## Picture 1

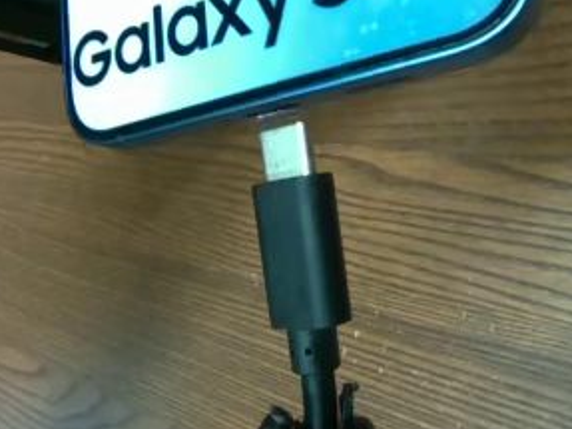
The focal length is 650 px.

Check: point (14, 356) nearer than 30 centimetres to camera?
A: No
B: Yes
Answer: A
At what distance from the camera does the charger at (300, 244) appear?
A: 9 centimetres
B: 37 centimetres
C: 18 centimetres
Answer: A
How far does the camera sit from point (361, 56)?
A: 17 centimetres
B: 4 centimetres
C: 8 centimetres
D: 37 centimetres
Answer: C
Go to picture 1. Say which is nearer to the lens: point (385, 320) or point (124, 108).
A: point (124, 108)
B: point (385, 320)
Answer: A
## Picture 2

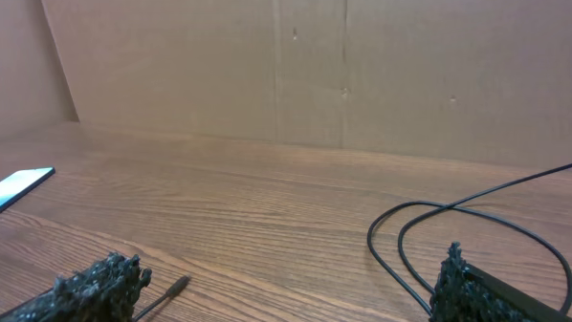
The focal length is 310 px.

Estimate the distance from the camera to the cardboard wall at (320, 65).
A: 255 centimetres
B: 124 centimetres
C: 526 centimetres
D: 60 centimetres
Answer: D
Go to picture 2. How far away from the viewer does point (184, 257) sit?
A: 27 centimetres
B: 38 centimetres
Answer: B
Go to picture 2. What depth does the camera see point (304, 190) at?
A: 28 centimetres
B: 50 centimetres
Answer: B
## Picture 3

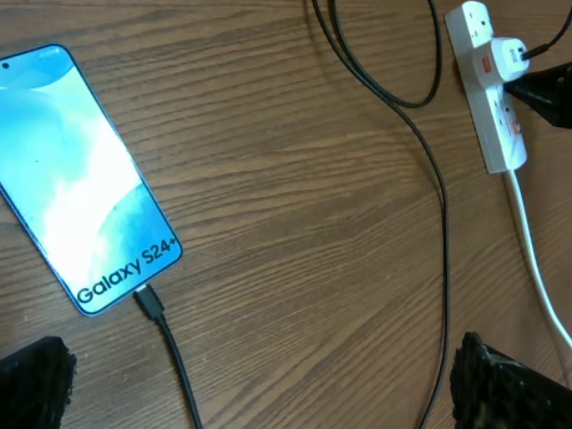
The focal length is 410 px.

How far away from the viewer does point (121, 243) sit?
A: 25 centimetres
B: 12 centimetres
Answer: A
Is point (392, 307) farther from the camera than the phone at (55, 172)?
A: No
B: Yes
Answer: B
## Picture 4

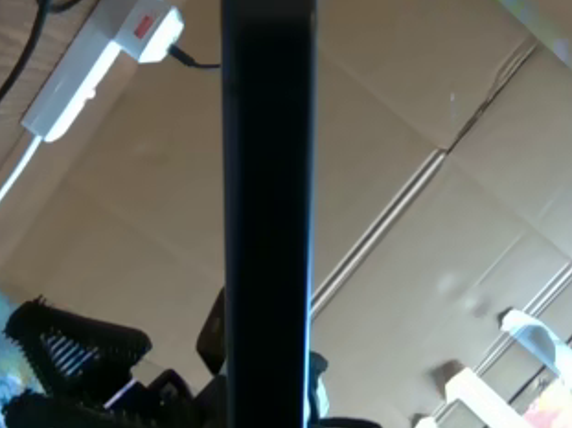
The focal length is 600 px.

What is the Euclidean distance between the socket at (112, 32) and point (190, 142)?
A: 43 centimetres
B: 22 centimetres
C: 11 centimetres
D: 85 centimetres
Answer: A
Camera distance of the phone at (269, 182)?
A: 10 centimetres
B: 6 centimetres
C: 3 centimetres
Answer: B
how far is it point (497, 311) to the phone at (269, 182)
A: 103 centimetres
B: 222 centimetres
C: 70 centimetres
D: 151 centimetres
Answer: A
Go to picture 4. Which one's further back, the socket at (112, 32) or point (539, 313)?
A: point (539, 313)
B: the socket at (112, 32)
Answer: A
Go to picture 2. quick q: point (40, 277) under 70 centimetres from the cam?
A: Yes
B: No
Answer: A
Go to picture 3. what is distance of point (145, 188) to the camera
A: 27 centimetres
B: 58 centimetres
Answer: A
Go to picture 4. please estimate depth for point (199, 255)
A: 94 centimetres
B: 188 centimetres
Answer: A
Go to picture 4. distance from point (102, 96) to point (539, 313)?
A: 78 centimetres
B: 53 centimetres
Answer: A
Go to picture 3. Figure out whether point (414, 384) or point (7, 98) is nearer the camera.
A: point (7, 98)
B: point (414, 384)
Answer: A
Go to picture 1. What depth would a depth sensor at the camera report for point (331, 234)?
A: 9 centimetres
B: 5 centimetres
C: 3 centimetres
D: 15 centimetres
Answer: A
